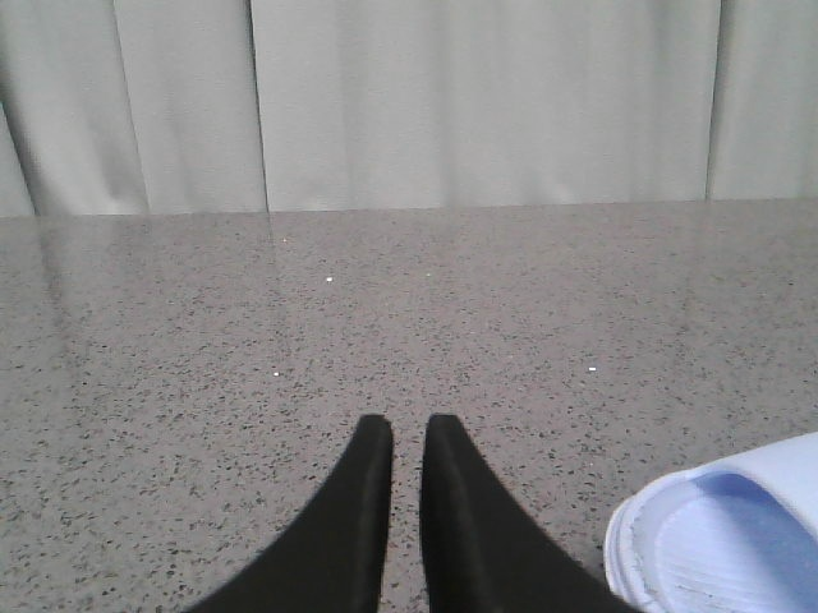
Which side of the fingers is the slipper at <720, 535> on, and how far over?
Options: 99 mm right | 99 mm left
99 mm right
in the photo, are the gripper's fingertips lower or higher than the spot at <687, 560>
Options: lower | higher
higher
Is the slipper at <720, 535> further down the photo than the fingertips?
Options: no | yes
yes
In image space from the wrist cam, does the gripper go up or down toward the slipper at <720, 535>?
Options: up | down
down
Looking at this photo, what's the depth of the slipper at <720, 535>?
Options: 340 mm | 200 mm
200 mm
